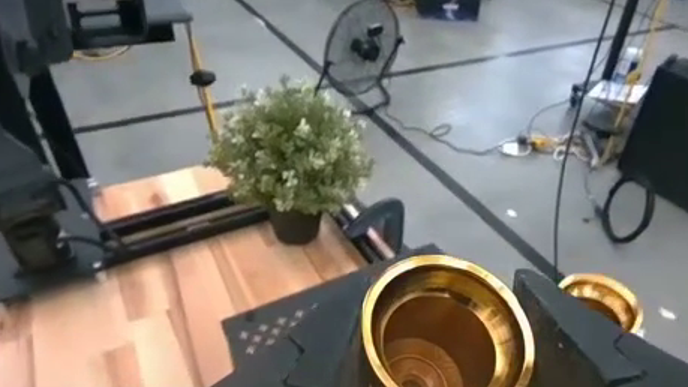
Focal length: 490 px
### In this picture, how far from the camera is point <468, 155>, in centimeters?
246.7cm.

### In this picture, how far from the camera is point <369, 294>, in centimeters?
8.9cm.

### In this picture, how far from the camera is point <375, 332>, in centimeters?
9.0cm.

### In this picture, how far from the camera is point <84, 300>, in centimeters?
60.8cm.

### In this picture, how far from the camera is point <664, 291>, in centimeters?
171.4cm.

